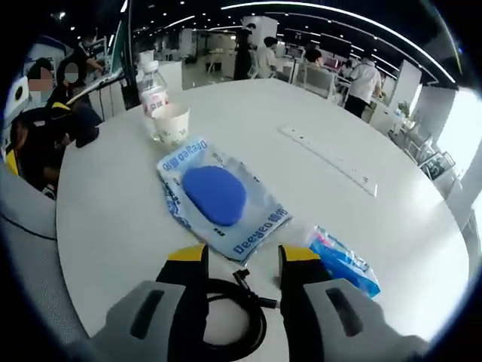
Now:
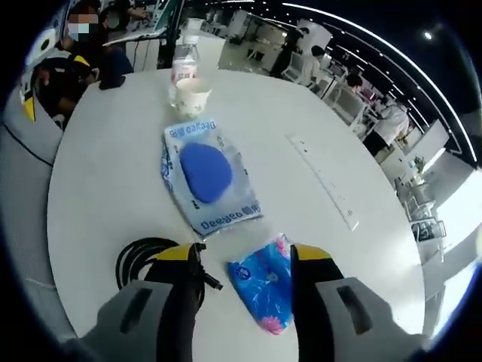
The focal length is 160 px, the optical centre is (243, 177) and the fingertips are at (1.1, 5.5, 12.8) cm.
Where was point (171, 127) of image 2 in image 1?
[162, 160]
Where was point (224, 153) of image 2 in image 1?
[226, 168]
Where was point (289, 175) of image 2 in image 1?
[297, 166]
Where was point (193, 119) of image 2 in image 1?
[181, 145]
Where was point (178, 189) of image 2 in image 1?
[194, 222]
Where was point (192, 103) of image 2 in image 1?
[175, 129]
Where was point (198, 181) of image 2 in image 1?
[211, 206]
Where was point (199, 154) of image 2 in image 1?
[201, 178]
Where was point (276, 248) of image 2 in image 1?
[321, 243]
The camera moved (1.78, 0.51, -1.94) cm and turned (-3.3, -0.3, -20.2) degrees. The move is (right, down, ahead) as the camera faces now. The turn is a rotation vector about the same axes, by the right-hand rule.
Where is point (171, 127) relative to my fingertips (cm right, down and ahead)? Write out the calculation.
In image 1: (162, 160)
Lens distortion: too large to triangulate
Estimated depth ~ 25.8 cm
Right of the camera ~ -13.0 cm
Down from the camera ~ -9.2 cm
Offset = (right, down, depth) - fingertips = (-13.0, -9.2, 25.8) - (1.1, 5.5, 12.8) = (-14.1, -14.7, 13.0) cm
Would closing now pinch that exact spot? no
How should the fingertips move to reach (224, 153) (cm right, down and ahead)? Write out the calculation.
In image 1: (226, 168)
Lens distortion: small
Without the rotation = (226, 168) rotated by (3.3, 0.3, 20.2) degrees = (233, 154)
Disparity in x = 233 - 224 = 9 px, too small to triangulate
Estimated depth ~ 27.7 cm
Right of the camera ~ -3.2 cm
Down from the camera ~ -4.3 cm
Offset = (right, down, depth) - fingertips = (-3.2, -4.3, 27.7) - (1.1, 5.5, 12.8) = (-4.3, -9.8, 14.9) cm
Would closing now pinch that exact spot? no
